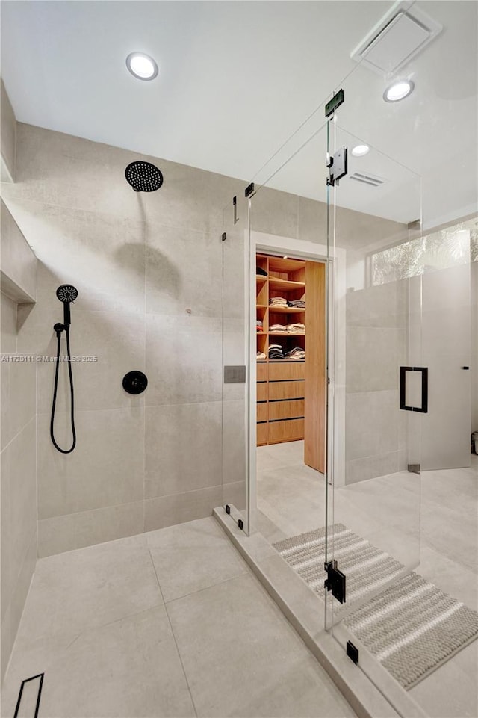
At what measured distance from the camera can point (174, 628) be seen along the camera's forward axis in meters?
1.30

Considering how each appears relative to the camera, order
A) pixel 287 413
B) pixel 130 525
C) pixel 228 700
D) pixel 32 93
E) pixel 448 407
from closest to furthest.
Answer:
pixel 228 700 → pixel 32 93 → pixel 130 525 → pixel 448 407 → pixel 287 413

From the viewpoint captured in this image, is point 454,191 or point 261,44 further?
point 454,191

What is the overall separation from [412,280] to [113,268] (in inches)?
67.8

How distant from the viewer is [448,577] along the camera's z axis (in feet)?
5.09

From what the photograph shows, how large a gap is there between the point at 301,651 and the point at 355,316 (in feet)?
4.79

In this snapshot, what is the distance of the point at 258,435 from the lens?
150 inches

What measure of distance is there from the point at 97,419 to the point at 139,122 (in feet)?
5.64

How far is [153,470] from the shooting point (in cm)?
199

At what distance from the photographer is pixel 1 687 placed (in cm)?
105

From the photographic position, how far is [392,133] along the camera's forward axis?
1558 millimetres

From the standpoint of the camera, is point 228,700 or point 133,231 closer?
point 228,700

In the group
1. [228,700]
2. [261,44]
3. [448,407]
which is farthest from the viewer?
[448,407]

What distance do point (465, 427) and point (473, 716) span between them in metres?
2.13

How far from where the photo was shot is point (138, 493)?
1.95 m

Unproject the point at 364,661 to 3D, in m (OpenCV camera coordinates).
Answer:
(0.44, 1.07, 1.07)

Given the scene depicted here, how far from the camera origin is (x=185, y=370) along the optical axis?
81.7 inches

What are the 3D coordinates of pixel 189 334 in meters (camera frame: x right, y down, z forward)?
(-0.34, -0.17, 2.08)

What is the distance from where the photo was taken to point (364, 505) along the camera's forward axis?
1505 mm

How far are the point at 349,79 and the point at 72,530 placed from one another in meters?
2.75

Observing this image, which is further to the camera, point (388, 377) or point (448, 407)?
point (448, 407)

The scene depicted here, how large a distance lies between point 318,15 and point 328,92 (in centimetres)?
39

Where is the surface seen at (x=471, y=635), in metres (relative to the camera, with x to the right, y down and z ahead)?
(0.94, 1.11, 1.22)
